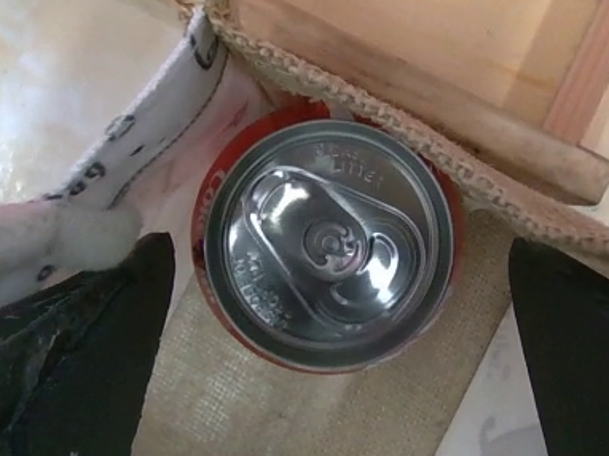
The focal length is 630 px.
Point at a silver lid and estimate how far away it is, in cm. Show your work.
Location: (329, 244)
Opposite edges: (242, 157), (415, 331)
Size in the image = √((415 − 242)² + (331 − 157)²) = 245 px
Actual size ≈ 5.4 cm
Depth = focal length × actual size ÷ size in the image = 630 × 5.4 ÷ 245 = 13.9 cm
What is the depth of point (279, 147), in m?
0.136
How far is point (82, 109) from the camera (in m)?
0.245
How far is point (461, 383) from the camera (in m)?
0.251
